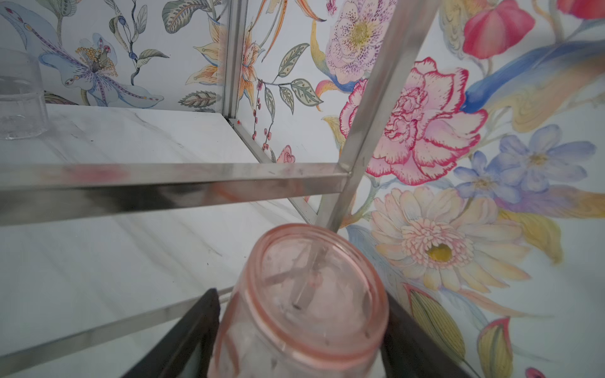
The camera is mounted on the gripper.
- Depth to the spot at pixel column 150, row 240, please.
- 8.6 inches.
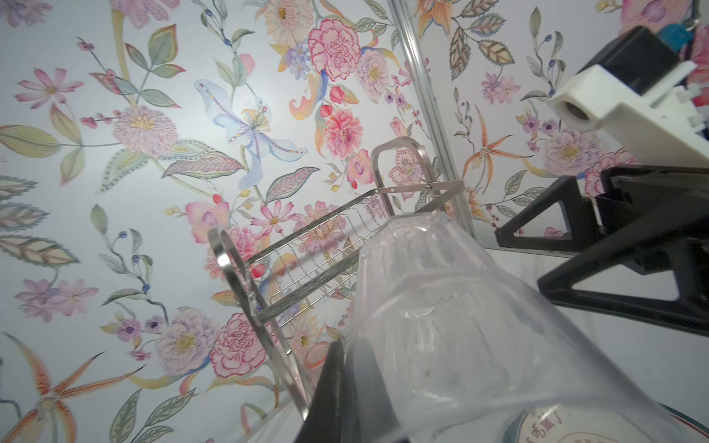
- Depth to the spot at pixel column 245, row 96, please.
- 22.9 inches.
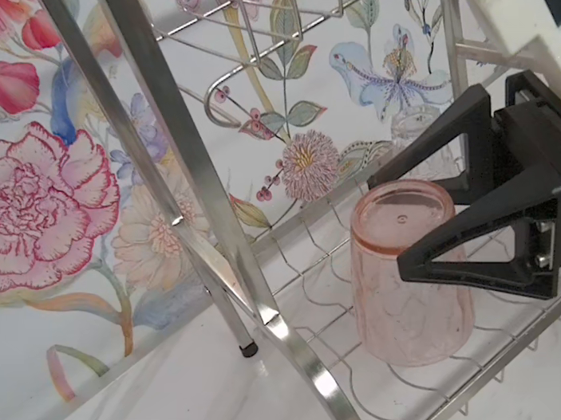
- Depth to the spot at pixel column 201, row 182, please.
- 10.4 inches.
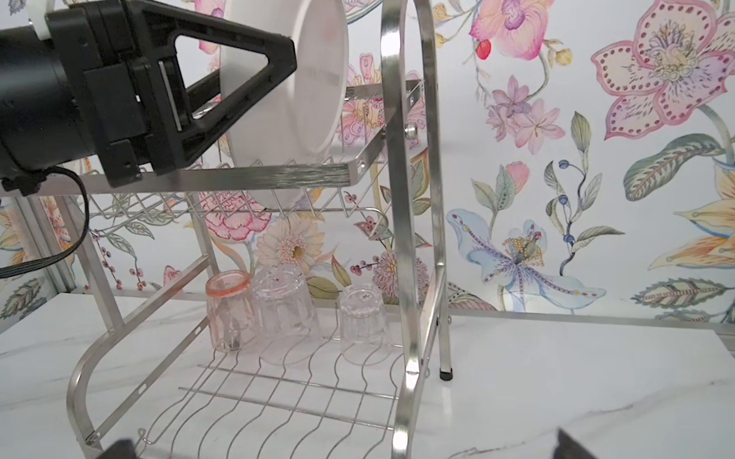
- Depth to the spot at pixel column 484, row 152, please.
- 23.4 inches.
